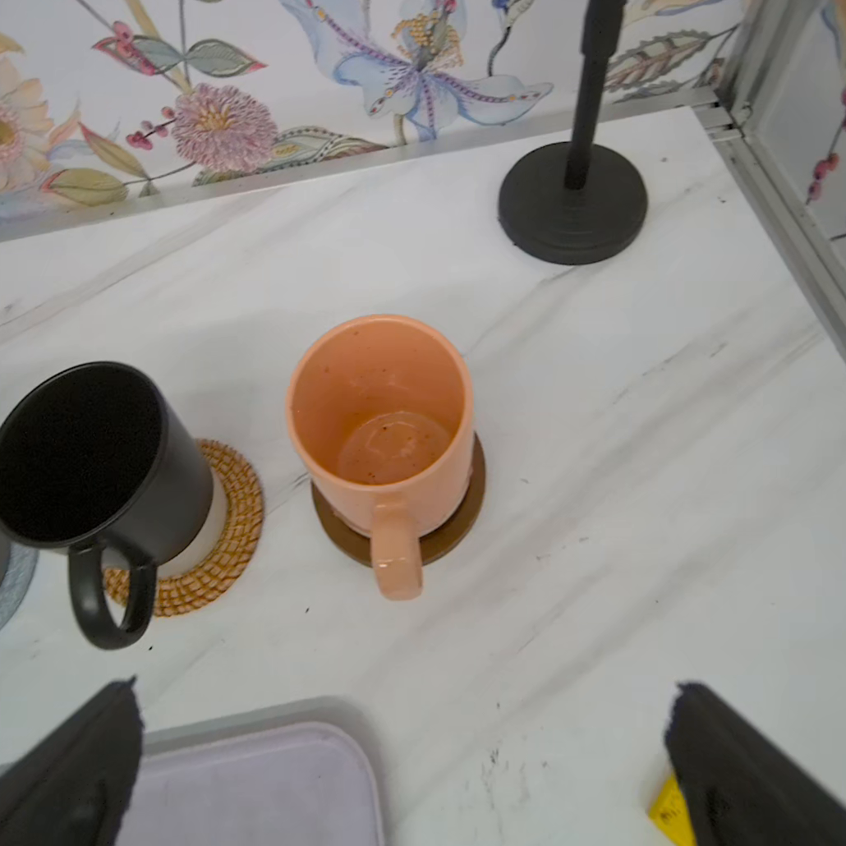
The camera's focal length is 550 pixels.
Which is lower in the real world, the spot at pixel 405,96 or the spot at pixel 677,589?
the spot at pixel 677,589
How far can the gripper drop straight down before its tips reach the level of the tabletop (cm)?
21.9 centimeters
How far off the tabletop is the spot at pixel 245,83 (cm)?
6.2 centimeters
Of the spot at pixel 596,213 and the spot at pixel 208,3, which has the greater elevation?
the spot at pixel 208,3
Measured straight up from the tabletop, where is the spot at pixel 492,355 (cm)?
0.0 centimeters
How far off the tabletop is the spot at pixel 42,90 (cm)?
8.7 centimeters
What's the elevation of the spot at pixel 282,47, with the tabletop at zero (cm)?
8.4 centimeters
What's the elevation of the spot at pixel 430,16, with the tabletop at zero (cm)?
8.5 centimeters
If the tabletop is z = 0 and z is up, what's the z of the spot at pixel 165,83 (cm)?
7.4 centimeters
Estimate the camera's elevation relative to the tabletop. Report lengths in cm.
32.6 centimeters
